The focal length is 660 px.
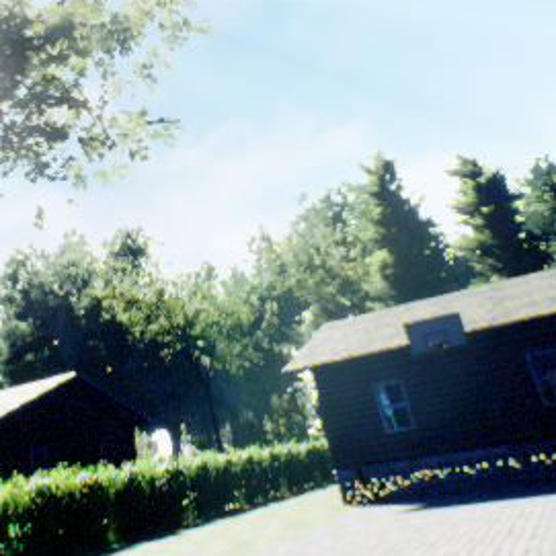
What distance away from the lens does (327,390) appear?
2591cm

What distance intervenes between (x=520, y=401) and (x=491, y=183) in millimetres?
41971

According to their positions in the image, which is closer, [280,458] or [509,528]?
[509,528]

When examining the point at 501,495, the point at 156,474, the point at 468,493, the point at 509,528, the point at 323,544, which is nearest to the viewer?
the point at 509,528

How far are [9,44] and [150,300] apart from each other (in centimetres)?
5575

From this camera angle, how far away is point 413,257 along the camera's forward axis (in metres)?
59.1

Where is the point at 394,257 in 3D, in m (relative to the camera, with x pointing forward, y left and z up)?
(58.06, -9.29, 2.34)

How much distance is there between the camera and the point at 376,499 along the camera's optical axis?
78.5 ft

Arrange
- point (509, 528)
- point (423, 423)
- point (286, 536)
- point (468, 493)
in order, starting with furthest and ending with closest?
point (423, 423), point (468, 493), point (286, 536), point (509, 528)

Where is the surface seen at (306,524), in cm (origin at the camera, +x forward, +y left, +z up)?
(2092, -55, -660)

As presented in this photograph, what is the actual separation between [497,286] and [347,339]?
644cm

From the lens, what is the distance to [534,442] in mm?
23329

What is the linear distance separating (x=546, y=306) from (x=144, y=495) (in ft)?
50.2

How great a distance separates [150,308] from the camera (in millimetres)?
69682

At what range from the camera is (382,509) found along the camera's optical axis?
21.8 m

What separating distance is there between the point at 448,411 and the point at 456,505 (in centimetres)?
487

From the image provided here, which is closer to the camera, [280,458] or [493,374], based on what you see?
[493,374]

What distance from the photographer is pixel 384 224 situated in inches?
2380

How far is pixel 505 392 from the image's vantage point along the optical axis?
78.3 ft

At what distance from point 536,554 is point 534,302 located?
45.3 feet

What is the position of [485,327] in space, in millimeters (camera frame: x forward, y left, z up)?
(23022, -6294, -1206)

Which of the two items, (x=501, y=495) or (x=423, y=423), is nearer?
(x=501, y=495)

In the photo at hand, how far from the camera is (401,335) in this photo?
25073 millimetres
